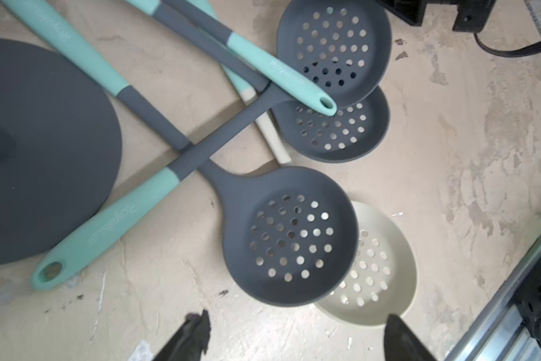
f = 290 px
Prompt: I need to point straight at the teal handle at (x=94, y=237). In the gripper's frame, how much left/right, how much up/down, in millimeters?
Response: left by 128 millimeters, down by 33 millimeters

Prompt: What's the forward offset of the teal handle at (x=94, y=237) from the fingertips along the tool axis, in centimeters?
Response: about 8.2 centimeters

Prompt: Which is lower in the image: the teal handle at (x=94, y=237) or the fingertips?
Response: the fingertips

